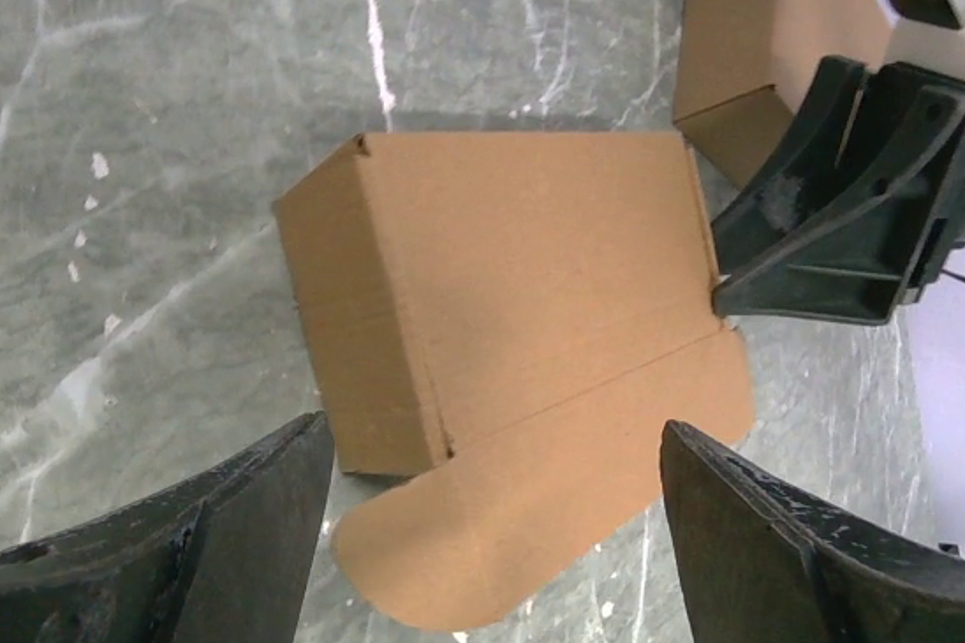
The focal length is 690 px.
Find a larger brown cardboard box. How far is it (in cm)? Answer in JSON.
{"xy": [509, 319], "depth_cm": 21.5}
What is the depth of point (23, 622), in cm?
5.5
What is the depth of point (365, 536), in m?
0.175
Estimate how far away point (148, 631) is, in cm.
7.6
